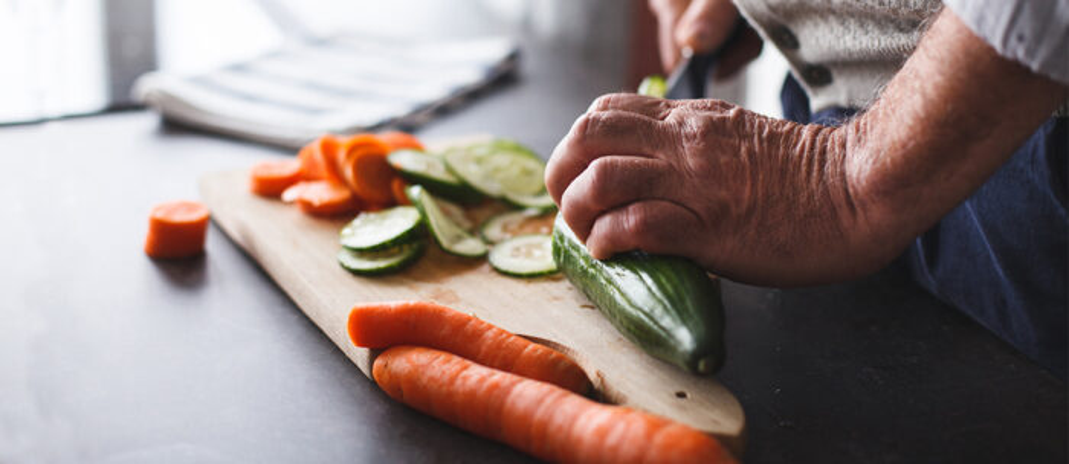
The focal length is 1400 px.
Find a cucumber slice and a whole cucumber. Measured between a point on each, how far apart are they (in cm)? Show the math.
Cucumber slice: pixel (498, 168), depth ≈ 79.4 cm
Whole cucumber: pixel (651, 301), depth ≈ 59.5 cm
Gap across the image ≈ 9.6 cm
Depth gap = 79.4 − 59.5 = 19.9 cm
Straight-line distance = √(gap across the image² + depth gap²) = √(9.6² + 19.9²) = 22.1 cm
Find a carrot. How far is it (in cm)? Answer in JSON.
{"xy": [461, 341], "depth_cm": 61.4}
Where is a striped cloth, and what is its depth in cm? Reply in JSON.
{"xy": [329, 87], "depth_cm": 99.6}
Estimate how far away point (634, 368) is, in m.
0.602
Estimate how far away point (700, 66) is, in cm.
83.4
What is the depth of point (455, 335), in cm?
61.5
